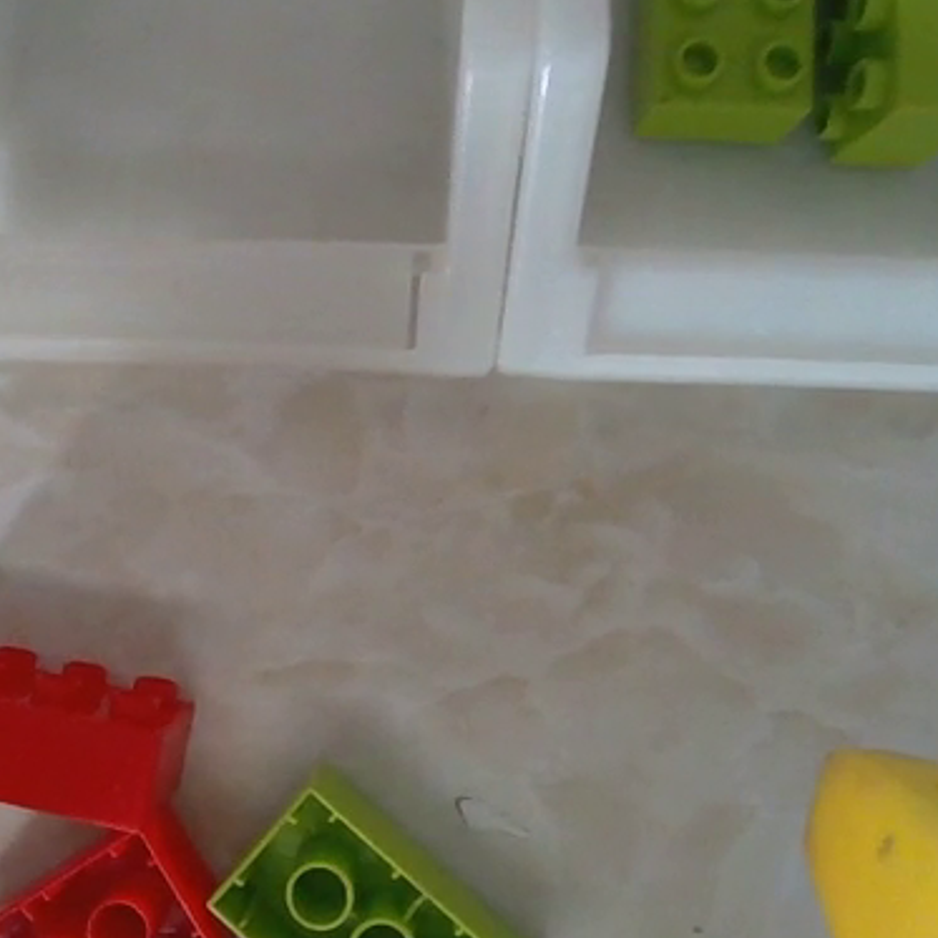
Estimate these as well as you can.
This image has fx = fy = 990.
Operator: If the robot kept only the left half of the image, would the lime brick seen at (725, 38) still be visible?
Robot: No.
Operator: Suppose the lime brick seen at (725, 38) gets nudged to the right in the picture; would it end up more centred?
Robot: No.
